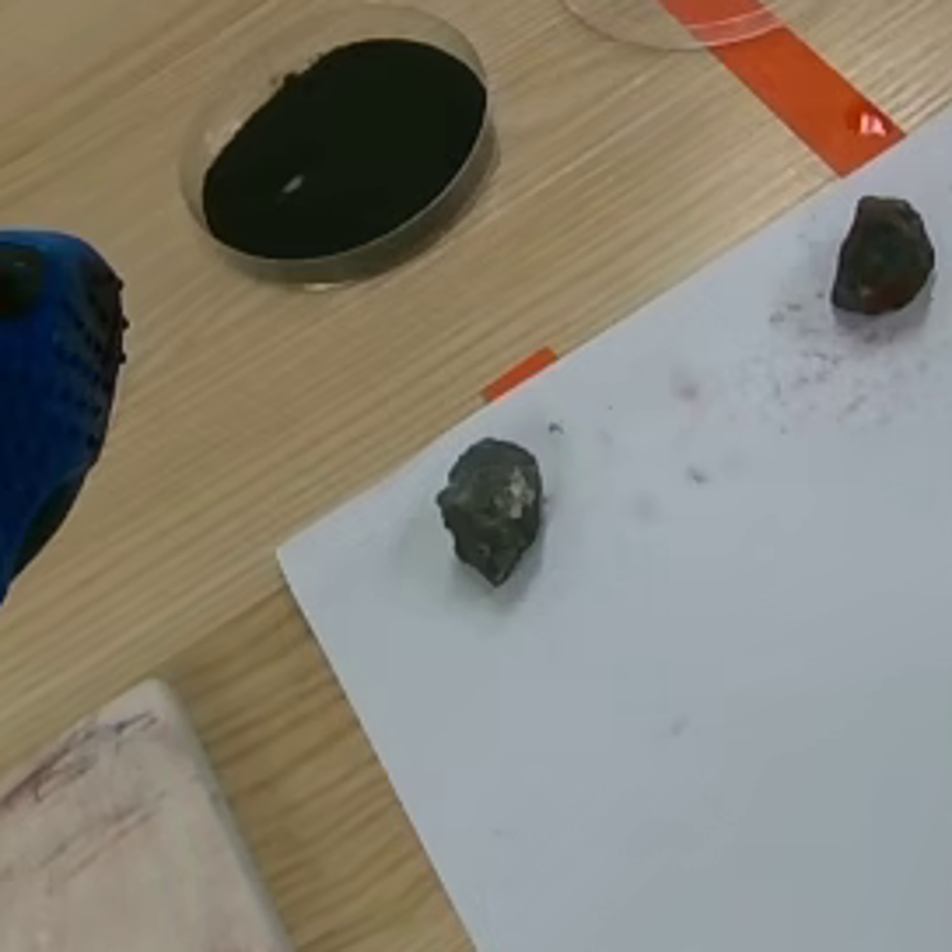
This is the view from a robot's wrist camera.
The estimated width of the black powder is 79 mm.
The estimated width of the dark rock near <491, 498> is 23 mm.
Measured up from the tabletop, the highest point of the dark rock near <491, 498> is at 20 mm.
